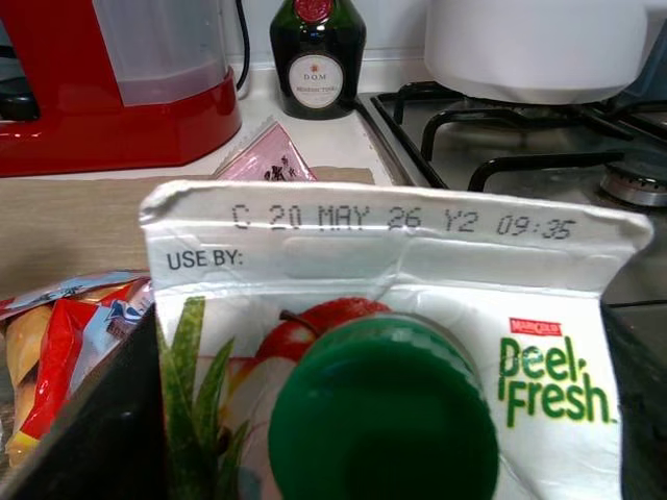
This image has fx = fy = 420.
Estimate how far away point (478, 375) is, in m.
0.06
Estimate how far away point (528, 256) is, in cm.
6.3
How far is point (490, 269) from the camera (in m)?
0.06
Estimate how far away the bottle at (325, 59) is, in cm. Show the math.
Real size ≈ 8.7 cm
Endpoints: (275, 59), (361, 59)
Apparent size = 361 - 275 = 86 px
Distance from the camera = focal length * real size / apparent size = 420 * 8.7 / 86 = 42.5 cm
